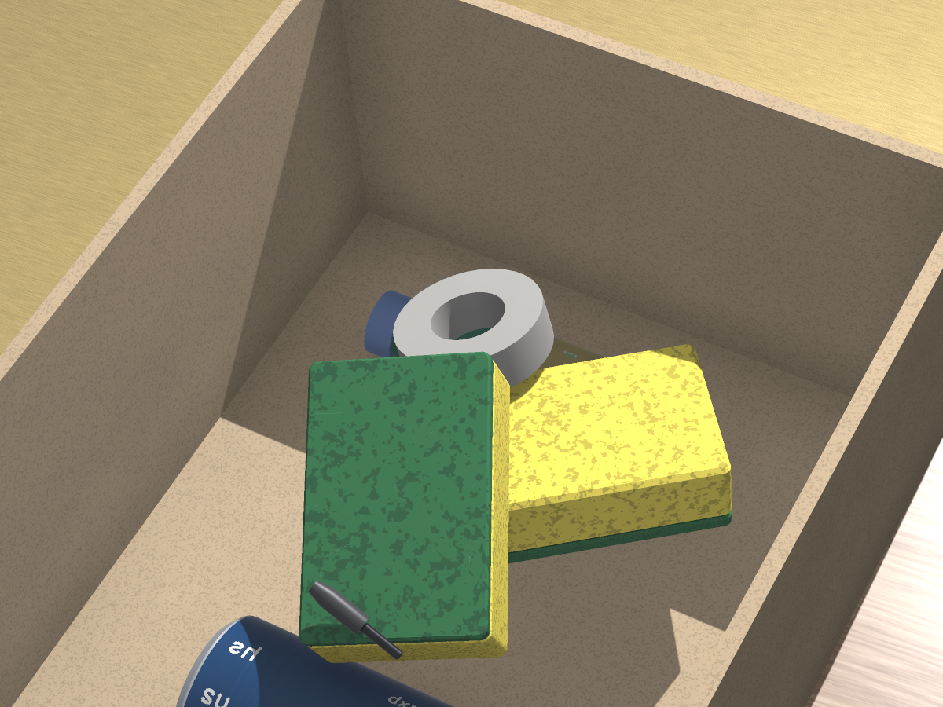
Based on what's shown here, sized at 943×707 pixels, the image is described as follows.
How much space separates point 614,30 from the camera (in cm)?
227.1

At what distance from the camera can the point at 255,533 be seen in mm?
1074

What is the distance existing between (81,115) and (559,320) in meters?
1.190

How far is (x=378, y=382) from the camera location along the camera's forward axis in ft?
3.139

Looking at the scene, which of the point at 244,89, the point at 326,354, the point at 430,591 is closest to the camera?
the point at 430,591

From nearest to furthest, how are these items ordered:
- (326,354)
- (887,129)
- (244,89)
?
1. (244,89)
2. (326,354)
3. (887,129)

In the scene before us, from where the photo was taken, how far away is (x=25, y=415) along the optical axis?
3.111 ft

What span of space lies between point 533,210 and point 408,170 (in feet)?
0.215

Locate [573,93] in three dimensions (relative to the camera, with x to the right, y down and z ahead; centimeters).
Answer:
(4.3, -11.0, 103.8)

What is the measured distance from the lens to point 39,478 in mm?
977

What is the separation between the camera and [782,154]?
1.002 metres

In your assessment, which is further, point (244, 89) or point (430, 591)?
point (244, 89)

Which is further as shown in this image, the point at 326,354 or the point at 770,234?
the point at 326,354

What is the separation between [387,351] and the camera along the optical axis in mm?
1100

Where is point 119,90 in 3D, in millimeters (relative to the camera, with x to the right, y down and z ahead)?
(-322, -240, 2256)

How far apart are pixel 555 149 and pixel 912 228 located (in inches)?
6.54

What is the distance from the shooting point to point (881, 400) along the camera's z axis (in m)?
0.914

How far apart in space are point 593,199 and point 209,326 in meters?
0.178

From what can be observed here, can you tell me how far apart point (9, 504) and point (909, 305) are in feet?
1.164

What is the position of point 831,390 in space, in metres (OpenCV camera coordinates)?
(0.161, 0.017, 1.105)

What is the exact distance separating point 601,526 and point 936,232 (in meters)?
0.179

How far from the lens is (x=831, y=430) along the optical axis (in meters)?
1.091
